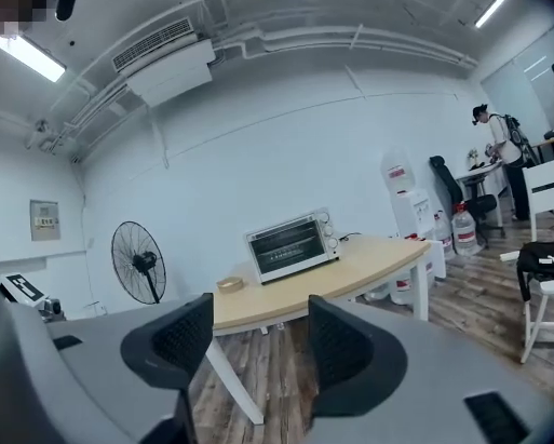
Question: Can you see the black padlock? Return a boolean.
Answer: false

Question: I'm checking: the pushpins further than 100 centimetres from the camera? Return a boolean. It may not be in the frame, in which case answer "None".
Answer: None

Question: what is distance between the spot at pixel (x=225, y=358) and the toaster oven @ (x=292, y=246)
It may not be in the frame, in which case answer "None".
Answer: 60 centimetres

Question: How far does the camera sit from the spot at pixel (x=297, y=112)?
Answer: 168 centimetres or so.

